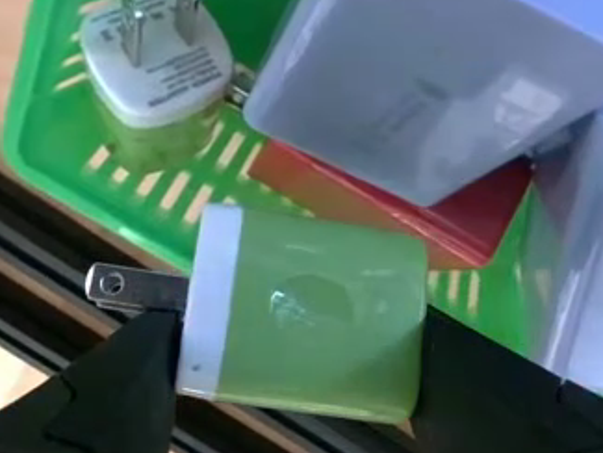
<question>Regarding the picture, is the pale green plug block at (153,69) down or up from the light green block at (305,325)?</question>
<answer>Up</answer>
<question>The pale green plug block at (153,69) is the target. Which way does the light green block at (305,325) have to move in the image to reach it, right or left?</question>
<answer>Left</answer>
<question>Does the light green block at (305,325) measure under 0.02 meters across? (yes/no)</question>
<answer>No</answer>
